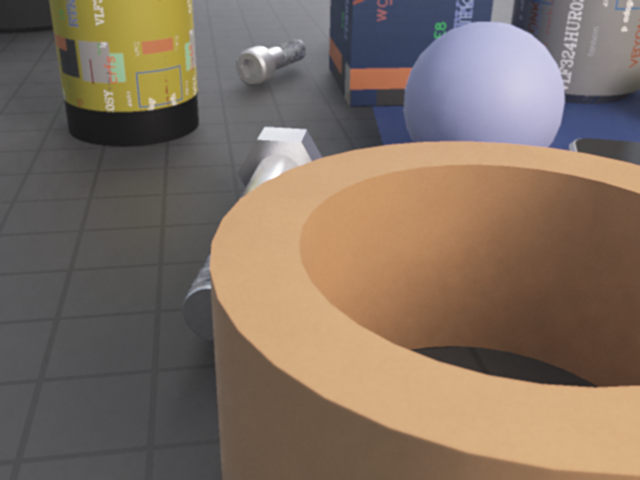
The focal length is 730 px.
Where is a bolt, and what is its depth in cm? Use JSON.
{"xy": [265, 61], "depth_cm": 37.8}
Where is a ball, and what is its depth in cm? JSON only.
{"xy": [485, 88], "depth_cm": 23.8}
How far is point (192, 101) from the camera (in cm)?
31.5
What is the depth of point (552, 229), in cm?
16.2
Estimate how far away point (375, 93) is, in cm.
35.3
